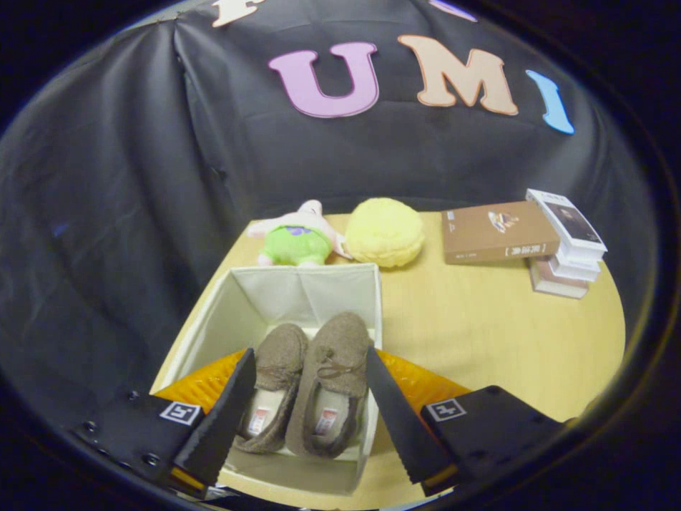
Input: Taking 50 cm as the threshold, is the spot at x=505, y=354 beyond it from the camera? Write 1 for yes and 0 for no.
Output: 0
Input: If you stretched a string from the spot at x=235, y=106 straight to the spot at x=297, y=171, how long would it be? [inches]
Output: 13.5 in
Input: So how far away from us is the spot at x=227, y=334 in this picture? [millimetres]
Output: 258 mm
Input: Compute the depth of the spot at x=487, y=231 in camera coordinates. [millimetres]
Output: 436 mm
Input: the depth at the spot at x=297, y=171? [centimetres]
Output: 70.7 cm
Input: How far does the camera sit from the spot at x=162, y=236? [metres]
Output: 0.585 m
